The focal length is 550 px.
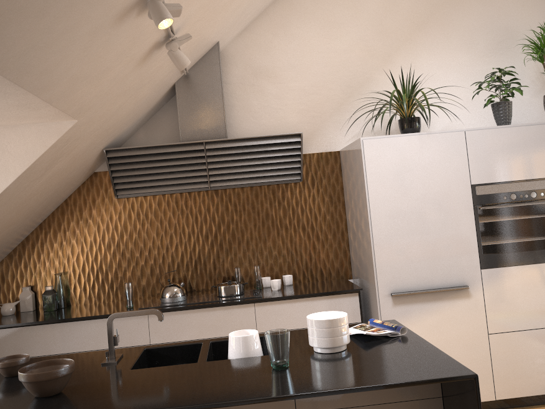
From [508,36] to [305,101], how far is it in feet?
6.16

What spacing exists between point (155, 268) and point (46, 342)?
1.00 metres

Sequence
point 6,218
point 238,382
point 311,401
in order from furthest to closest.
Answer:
point 6,218 > point 311,401 > point 238,382

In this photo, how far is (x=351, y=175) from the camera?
429 cm

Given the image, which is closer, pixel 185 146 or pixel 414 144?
pixel 414 144

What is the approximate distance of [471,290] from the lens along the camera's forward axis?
3.90 metres

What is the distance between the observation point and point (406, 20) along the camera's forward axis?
4.71m

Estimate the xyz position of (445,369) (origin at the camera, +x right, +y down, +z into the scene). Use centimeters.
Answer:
(63, 60, 203)

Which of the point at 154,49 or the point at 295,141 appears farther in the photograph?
the point at 295,141

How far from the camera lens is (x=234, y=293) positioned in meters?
4.15

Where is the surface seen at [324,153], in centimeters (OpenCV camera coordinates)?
(44, -43, 464)

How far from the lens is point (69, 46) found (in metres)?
2.45

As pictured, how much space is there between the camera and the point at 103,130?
3.81 m

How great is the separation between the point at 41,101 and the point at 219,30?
1.74 m

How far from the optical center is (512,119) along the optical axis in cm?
476

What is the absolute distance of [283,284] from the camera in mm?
4585

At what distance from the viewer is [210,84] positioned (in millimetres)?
4285

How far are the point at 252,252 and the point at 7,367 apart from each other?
2.40 metres

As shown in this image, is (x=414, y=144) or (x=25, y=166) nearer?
(x=25, y=166)

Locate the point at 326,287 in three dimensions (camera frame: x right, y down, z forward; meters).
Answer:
(0.41, 0.63, 4.22)

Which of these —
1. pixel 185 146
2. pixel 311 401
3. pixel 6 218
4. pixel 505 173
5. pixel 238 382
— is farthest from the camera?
pixel 185 146

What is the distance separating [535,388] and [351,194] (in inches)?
73.5

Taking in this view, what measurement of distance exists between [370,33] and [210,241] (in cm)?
224
